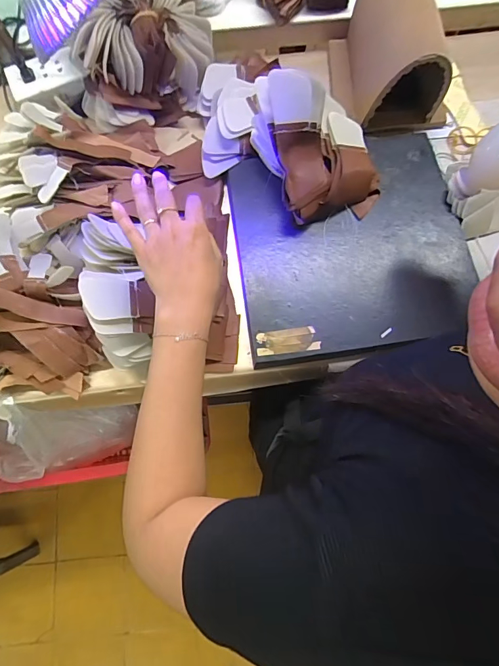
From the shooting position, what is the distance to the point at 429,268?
0.528 m

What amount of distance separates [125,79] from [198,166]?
15.3 centimetres

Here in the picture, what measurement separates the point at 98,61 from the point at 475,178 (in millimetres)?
533

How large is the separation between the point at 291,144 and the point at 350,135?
116 mm

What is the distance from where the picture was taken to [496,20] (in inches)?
25.17

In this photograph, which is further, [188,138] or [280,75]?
[188,138]

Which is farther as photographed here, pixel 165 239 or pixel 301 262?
pixel 301 262

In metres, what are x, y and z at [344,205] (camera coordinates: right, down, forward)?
(0.132, -0.177, 0.549)

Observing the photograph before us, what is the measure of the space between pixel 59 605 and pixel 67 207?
3.679ft

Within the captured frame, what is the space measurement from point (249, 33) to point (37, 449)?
2.454ft

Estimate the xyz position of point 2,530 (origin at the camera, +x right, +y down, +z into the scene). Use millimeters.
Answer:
(-722, 577, 1150)

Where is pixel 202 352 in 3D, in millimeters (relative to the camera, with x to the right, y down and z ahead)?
(-44, 18, 365)

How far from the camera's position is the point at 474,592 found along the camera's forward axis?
14.6 centimetres

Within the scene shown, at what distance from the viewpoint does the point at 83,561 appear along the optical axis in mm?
1133

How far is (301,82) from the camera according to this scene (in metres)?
0.455

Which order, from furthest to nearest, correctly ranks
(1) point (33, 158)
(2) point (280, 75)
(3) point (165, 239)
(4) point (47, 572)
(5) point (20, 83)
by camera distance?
(4) point (47, 572), (5) point (20, 83), (1) point (33, 158), (2) point (280, 75), (3) point (165, 239)

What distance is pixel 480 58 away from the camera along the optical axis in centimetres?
63.4

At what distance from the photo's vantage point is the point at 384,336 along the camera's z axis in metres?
0.502

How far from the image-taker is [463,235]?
1.788ft

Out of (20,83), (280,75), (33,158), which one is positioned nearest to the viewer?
(280,75)

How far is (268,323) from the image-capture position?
1.693ft

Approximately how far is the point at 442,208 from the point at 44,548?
1.311 meters

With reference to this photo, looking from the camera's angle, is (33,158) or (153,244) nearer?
(153,244)
